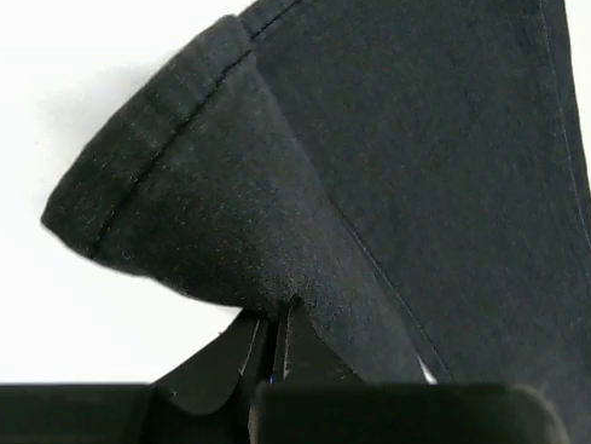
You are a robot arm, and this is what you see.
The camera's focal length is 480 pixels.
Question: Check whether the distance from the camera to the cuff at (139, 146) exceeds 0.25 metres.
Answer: Nope

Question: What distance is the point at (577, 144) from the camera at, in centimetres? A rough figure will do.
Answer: 34

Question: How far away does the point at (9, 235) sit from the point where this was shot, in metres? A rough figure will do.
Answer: 0.29

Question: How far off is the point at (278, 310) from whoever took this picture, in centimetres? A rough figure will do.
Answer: 13

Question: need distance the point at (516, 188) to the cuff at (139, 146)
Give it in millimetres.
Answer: 285

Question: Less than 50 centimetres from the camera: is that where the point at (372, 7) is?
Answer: Yep

